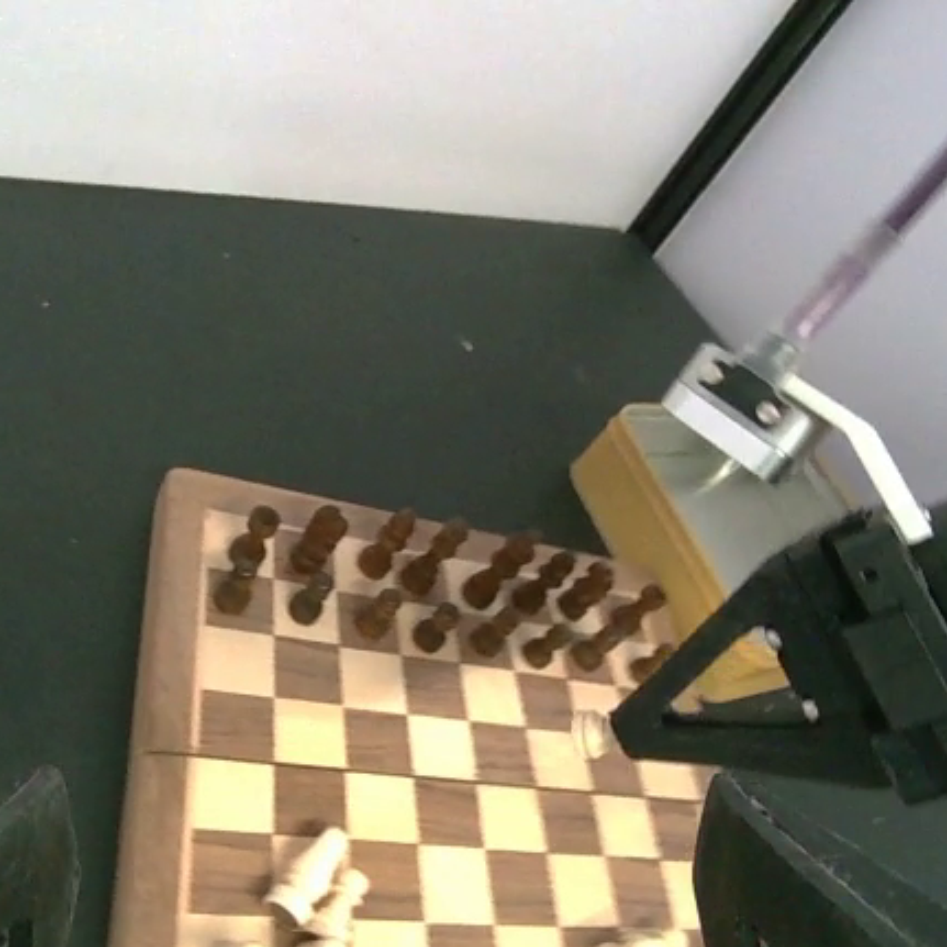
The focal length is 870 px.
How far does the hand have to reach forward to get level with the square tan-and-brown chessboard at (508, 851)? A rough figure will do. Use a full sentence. The approach depth from the fingertips to the square tan-and-brown chessboard at (508, 851) is about 0.20 m.
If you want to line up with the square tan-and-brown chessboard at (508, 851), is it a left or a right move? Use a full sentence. The lateral correction needed for the square tan-and-brown chessboard at (508, 851) is to the right.
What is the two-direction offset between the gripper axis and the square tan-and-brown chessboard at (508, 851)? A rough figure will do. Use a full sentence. In the gripper's own frame, pointing the fingers straight at the square tan-and-brown chessboard at (508, 851) calls for a shift of 0.05 m right and 0.21 m down.
